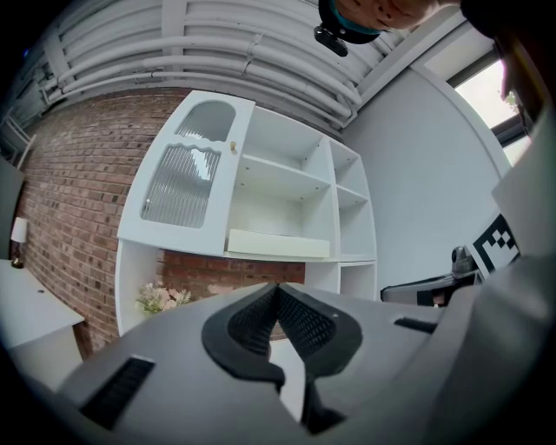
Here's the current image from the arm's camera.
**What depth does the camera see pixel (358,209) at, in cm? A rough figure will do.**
71 centimeters

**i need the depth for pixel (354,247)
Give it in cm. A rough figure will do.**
69 centimeters

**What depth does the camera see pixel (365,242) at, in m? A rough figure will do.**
0.63 meters

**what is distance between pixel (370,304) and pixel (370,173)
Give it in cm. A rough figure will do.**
134 centimeters

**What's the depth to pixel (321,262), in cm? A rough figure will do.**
55 centimeters

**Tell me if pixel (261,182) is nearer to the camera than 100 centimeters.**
Yep

